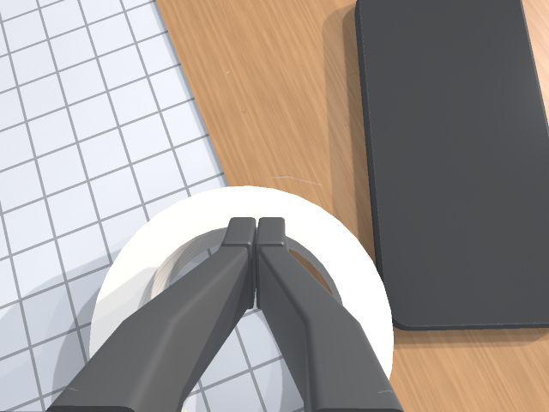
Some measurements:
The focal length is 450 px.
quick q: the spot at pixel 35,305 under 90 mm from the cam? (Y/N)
N.

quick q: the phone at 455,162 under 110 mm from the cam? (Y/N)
N.

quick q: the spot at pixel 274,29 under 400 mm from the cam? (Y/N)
Y.

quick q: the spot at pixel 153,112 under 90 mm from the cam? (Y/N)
N.

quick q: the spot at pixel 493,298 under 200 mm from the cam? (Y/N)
Y.

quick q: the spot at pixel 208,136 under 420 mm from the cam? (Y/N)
Y.

